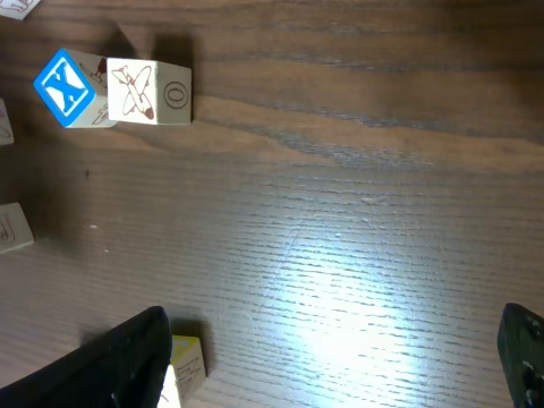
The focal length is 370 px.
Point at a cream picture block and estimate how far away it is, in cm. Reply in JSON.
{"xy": [151, 84], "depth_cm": 17.5}
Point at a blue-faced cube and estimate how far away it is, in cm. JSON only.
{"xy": [70, 84], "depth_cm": 18.6}
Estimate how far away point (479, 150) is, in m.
0.17
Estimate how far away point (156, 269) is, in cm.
23.4
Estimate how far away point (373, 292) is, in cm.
20.0
